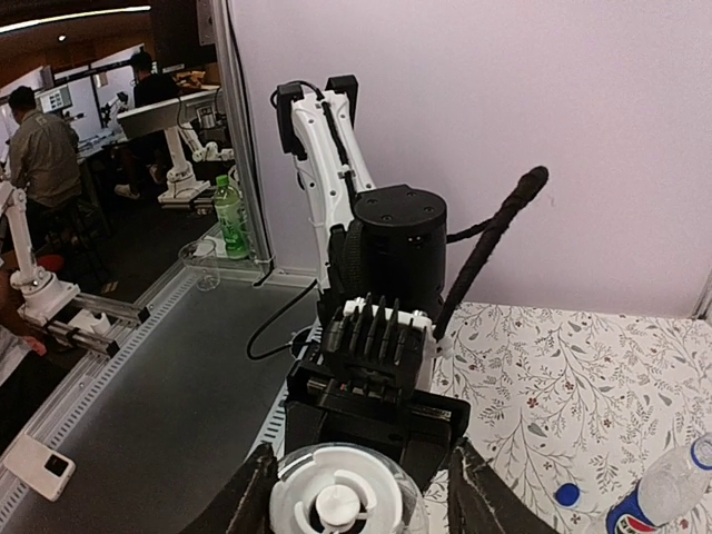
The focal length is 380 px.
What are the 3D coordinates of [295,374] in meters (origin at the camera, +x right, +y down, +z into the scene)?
(-0.033, 0.059, 0.197)

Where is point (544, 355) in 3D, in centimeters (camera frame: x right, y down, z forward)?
(31.8, 15.4, 58.0)

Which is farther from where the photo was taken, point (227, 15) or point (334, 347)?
point (227, 15)

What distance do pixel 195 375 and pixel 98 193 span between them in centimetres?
335.6

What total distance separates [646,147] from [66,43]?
550.8 centimetres

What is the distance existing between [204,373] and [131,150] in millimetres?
3190

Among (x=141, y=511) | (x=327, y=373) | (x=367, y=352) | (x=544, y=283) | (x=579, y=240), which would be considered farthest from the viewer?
(x=544, y=283)

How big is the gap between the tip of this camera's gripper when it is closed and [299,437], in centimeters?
8.6

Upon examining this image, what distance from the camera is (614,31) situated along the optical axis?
0.429 m

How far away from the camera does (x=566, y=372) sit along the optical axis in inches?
21.34

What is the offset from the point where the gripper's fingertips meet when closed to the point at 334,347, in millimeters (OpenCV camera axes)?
(-9, -25, 32)

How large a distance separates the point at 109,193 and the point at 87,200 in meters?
0.429

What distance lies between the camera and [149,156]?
118.82 inches

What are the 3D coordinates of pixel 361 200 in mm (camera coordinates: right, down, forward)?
(2, -41, 239)

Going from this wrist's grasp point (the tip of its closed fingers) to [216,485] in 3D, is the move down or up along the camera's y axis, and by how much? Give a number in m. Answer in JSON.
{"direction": "down", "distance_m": 0.243}

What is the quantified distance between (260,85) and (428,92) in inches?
12.16

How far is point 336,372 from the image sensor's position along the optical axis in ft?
0.496

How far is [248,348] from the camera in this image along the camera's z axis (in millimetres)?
648

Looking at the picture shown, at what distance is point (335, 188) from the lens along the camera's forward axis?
337 millimetres

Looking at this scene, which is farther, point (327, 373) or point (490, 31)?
point (490, 31)

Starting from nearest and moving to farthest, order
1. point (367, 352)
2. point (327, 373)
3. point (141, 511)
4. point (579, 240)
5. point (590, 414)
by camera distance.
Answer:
point (367, 352) < point (327, 373) < point (141, 511) < point (590, 414) < point (579, 240)

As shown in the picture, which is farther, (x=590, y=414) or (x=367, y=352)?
(x=590, y=414)

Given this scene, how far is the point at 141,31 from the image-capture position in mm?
3944

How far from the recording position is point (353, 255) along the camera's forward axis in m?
0.234

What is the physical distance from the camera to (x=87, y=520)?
35.4 cm

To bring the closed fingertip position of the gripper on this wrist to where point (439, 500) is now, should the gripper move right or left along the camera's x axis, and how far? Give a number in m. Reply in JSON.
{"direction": "right", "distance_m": 0.100}

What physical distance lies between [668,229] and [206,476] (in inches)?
35.61
